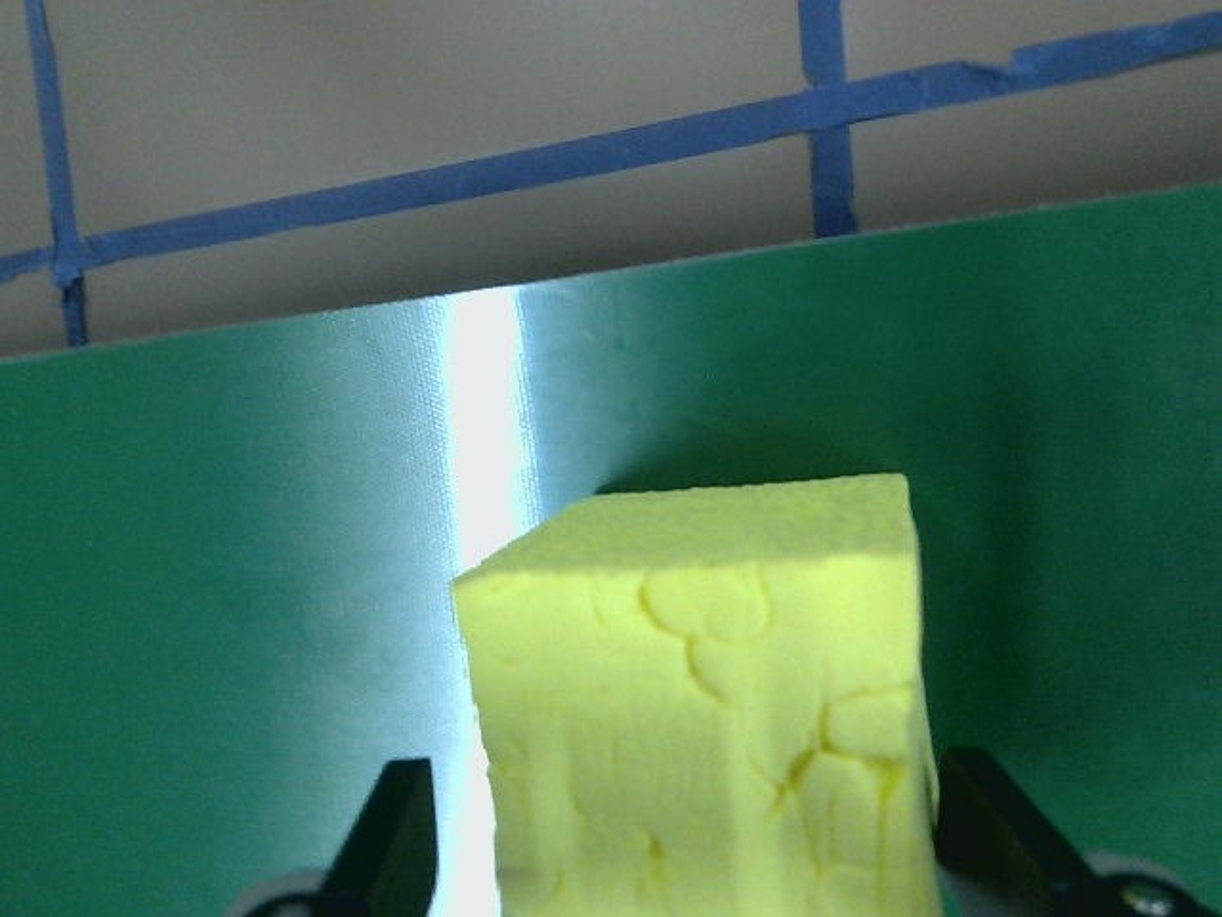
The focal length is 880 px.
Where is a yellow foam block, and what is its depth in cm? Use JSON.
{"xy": [694, 660], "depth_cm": 10.7}
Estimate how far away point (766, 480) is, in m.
0.158
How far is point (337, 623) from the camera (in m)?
0.184
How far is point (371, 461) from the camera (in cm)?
17.8
